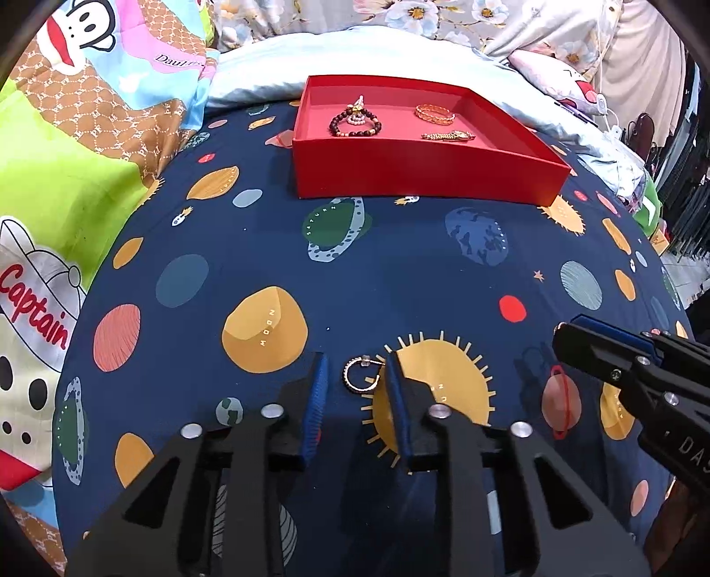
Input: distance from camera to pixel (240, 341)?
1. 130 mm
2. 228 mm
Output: 1
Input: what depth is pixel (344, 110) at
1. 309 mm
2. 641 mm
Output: 1
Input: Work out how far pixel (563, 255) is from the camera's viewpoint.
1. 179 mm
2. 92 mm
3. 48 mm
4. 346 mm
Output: 1
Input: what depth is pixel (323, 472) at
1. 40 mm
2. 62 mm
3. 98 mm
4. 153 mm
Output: 3
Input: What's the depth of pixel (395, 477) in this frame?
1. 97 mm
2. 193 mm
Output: 1
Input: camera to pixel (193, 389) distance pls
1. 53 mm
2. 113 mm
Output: 2
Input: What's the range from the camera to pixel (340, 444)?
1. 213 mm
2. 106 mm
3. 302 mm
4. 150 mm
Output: 2
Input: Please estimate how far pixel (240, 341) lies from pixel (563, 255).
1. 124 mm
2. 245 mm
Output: 2
